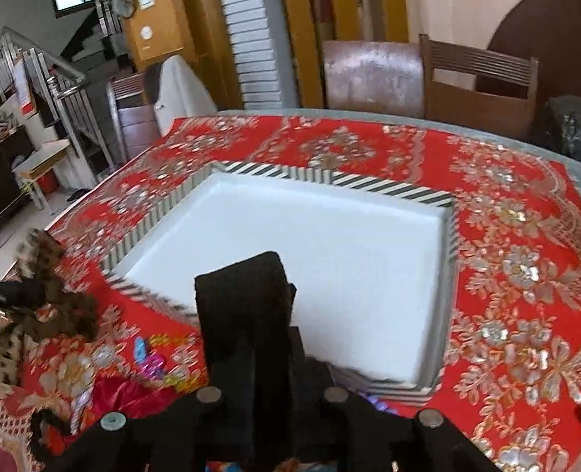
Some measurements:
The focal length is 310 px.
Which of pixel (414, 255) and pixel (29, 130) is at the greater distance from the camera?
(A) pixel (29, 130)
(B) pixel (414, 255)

A

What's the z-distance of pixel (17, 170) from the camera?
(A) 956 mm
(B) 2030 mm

B

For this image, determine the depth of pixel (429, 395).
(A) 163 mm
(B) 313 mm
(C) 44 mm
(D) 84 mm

A

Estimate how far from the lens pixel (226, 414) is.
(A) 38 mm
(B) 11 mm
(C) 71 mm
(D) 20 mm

C

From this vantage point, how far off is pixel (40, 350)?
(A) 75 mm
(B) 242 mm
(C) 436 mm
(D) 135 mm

B

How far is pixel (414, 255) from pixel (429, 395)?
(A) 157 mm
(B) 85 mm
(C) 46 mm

A

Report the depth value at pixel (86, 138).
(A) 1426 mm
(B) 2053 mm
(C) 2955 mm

B

